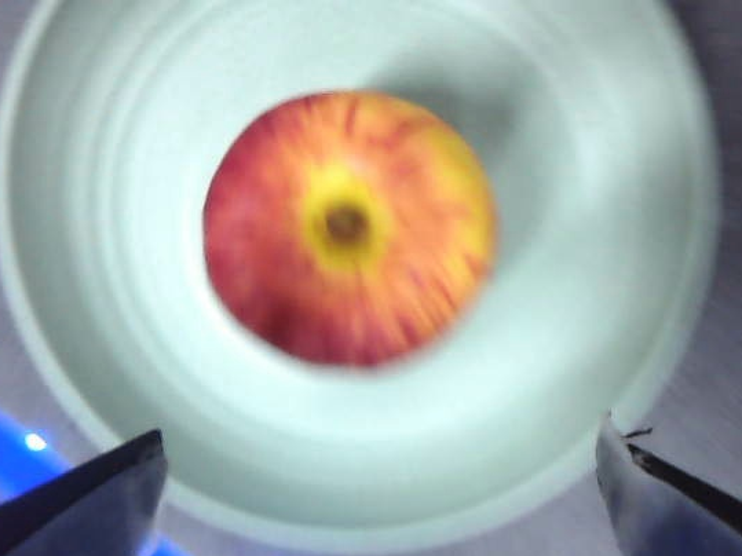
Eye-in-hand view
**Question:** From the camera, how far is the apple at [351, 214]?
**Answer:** 13.3 centimetres.

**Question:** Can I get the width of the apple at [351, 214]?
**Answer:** 6.5 centimetres.

